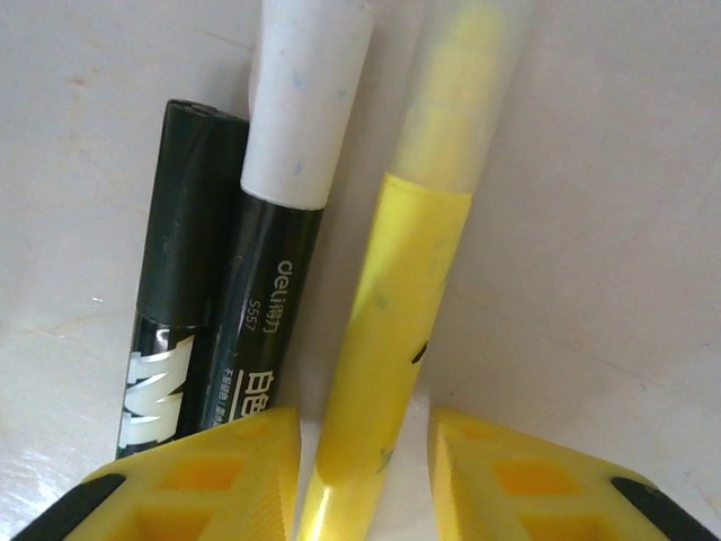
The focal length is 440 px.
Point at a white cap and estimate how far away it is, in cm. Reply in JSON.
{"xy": [305, 90], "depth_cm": 6.5}
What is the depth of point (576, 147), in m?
0.07
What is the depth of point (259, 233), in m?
0.07
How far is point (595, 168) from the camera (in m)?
0.07
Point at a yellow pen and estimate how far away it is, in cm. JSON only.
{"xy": [400, 293], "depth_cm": 7.2}
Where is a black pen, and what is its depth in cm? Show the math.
Location: (180, 259)
Edge pixels: (139, 277), (218, 289)
Apparent size = sqrt((218 - 139)^2 + (289 - 277)^2) = 80 px
Real size: about 1.4 cm
Distance from the camera = focal length * real size / apparent size = 440 * 1.4 / 80 = 7.7 cm
